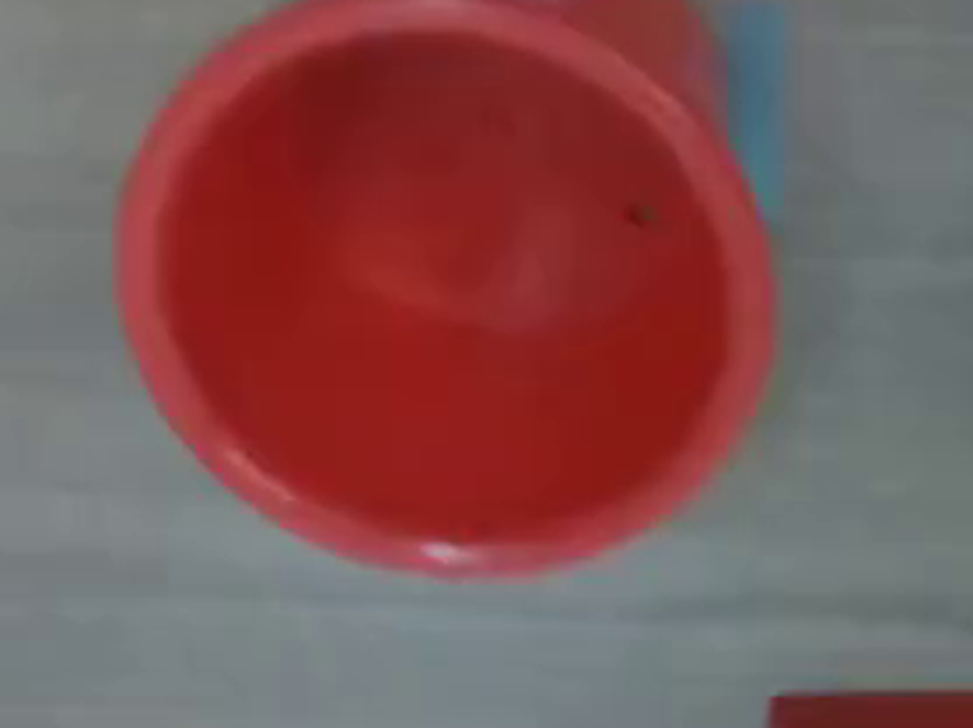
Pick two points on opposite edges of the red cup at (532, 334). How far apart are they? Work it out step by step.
Actual size ~ 9.3 cm
Endpoints: (271, 20), (676, 506)
Size in pixels = sqrt((676 - 271)**2 + (506 - 20)**2) = 633 px
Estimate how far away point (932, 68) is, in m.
0.360
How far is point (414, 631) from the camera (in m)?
0.424
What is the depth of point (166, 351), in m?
0.313
